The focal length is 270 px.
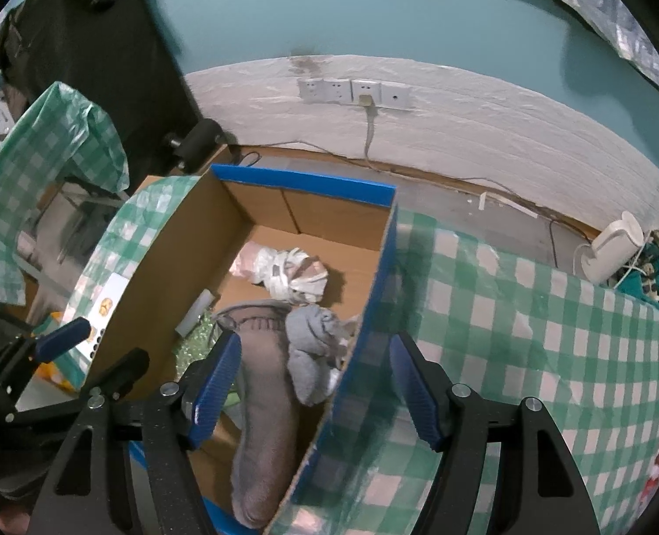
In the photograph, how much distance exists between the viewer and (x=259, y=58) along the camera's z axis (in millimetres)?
630

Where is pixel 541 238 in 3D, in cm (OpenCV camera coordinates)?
(69.8, -9.4, 68.3)

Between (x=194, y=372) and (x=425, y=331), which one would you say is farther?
(x=425, y=331)

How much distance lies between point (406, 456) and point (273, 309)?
18.8 cm

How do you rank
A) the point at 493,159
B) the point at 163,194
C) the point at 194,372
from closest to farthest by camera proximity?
the point at 194,372 → the point at 163,194 → the point at 493,159

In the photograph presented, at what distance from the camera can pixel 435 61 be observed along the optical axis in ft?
1.60

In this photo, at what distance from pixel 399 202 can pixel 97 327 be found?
84.2 cm

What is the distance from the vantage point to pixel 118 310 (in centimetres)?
20.7

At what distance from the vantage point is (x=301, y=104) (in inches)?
29.88

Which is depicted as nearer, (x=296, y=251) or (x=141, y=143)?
(x=296, y=251)

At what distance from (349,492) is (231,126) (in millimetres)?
1162

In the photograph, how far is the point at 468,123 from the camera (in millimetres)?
602

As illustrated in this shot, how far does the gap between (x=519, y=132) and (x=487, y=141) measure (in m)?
0.11

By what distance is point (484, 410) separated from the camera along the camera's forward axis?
0.07 meters

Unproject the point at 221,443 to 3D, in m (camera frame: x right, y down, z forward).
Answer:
(-0.113, 0.191, 0.230)

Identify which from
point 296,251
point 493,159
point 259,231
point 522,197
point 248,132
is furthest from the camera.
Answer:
point 248,132

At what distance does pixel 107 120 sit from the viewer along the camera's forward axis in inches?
14.82

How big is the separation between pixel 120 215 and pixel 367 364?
51.7cm

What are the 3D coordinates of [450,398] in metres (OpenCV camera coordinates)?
(0.039, 0.041, 0.072)

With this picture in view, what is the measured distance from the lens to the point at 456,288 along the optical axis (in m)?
0.27

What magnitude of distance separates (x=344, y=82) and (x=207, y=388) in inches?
31.64

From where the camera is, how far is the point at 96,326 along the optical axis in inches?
12.33

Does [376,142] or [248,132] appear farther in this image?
[248,132]
